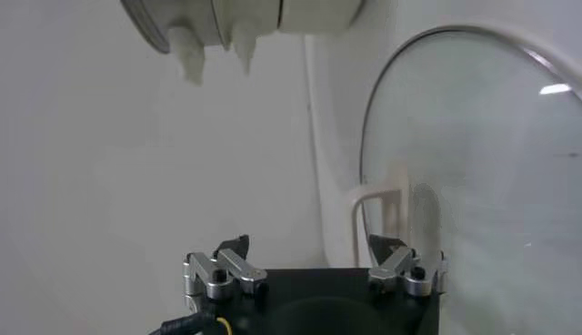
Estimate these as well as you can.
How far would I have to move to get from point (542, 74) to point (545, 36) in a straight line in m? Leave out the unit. 0.016
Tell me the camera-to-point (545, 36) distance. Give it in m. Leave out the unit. 0.130
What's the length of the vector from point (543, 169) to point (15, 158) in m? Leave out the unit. 0.770
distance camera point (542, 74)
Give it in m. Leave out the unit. 0.133
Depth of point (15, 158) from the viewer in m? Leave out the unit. 0.560
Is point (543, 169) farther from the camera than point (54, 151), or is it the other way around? point (54, 151)
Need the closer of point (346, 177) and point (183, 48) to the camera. point (183, 48)
